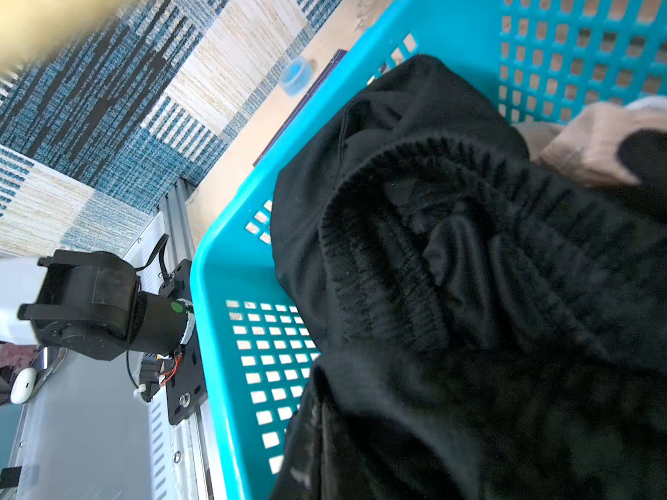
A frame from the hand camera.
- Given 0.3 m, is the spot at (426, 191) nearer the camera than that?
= Yes
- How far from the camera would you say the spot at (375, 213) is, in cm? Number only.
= 14.7
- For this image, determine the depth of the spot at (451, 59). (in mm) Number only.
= 200
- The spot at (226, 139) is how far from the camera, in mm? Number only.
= 568
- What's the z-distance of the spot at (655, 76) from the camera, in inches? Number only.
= 5.0
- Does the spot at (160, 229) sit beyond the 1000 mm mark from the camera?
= No
